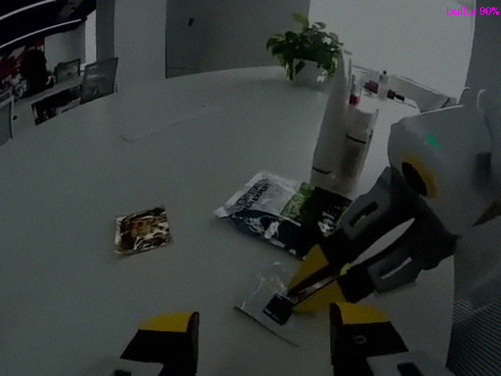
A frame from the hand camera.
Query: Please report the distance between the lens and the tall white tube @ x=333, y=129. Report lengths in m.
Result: 0.257m.
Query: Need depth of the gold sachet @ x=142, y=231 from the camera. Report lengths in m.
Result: 0.231m.
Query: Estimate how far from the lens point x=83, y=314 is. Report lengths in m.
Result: 0.144m.
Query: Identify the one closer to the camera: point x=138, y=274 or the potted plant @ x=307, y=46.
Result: Point x=138, y=274.
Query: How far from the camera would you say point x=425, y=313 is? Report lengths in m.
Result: 0.154m.
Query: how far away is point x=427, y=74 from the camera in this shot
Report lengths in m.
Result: 1.600m.
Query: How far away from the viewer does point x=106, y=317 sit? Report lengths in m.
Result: 0.148m.
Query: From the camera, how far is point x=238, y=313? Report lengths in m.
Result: 0.168m.
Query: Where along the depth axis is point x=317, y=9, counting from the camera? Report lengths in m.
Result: 1.902m.
